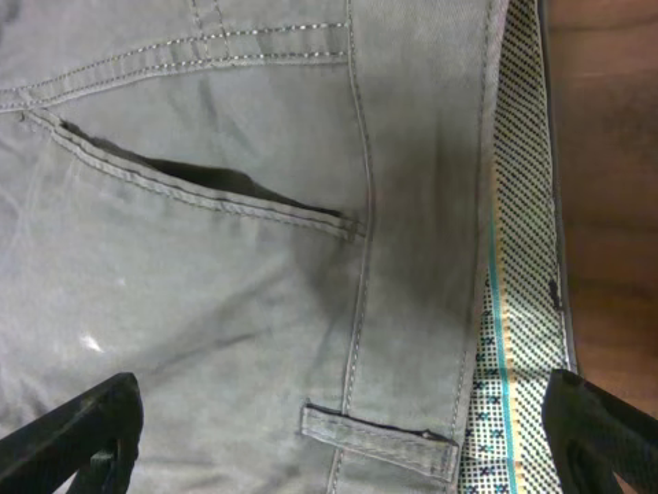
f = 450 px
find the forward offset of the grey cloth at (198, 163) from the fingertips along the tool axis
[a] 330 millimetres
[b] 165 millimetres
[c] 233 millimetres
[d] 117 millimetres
[d] 117 millimetres

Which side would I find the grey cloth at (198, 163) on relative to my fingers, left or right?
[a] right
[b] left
[b] left

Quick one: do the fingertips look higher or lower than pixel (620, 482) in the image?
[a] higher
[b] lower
[a] higher

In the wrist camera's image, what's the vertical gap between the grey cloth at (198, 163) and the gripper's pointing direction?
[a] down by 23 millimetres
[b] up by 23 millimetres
[b] up by 23 millimetres

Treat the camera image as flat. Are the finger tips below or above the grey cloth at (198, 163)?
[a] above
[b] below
[b] below

